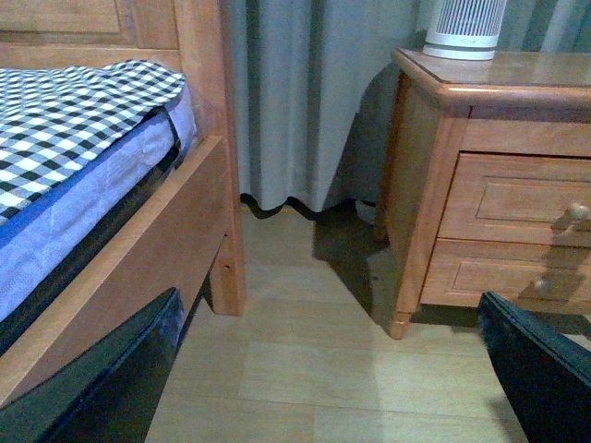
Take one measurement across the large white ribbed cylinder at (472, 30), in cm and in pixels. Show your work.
Physical span ≈ 12.0 cm
Edges: (428, 30), (500, 30)
Span in the image = 500 − 428 = 72 px
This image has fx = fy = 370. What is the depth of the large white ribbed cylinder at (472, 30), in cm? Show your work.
Distance = focal length × physical span / span in the image = 370 × 12.0 / 72 = 61.7 cm
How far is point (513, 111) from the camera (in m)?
0.46
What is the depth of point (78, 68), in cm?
47.1
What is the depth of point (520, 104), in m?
0.45
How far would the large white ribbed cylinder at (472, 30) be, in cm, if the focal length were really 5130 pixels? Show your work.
Distance = focal length × physical span / span in the image = 5130 × 12.0 / 72 = 855.0 cm
